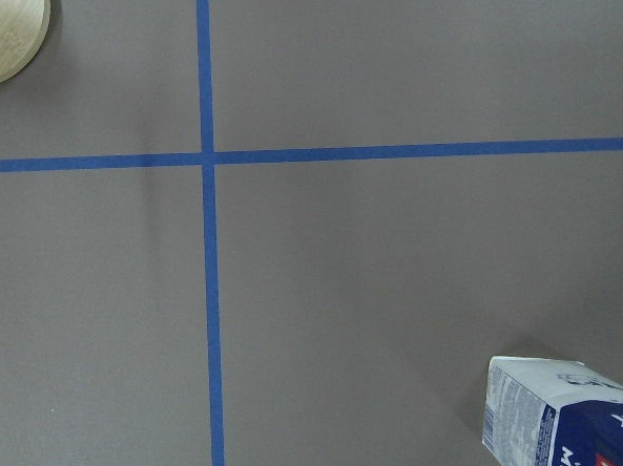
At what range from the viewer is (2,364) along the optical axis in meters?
0.388

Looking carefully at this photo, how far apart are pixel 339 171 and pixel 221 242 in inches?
4.35

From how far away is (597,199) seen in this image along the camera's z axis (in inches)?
15.35

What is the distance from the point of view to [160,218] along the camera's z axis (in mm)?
388

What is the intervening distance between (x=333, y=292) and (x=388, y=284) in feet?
0.144

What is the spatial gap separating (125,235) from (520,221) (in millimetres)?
314

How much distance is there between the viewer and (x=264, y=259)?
1.277 feet

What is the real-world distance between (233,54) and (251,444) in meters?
0.312

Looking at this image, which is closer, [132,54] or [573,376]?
[573,376]

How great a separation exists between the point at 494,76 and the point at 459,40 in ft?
0.130

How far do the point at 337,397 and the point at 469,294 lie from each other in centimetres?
13.2

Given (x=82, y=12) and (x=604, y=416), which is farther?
(x=82, y=12)

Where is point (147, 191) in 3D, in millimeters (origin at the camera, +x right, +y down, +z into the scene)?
(-131, -33, 388)

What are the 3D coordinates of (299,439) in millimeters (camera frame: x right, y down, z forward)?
(-9, 164, 390)

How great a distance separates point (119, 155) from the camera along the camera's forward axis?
0.388m

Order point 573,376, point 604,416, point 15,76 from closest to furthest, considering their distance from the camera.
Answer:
point 604,416, point 573,376, point 15,76

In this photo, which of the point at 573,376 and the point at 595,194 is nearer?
the point at 573,376

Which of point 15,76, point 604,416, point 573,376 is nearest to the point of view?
point 604,416

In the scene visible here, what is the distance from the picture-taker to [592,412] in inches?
10.51

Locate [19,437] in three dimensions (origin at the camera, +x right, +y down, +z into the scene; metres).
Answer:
(-0.235, 0.165, 0.389)

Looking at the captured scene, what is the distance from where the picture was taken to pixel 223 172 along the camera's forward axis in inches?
15.30

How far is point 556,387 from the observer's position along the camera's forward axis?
30.8 cm

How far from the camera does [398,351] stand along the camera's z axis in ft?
1.279
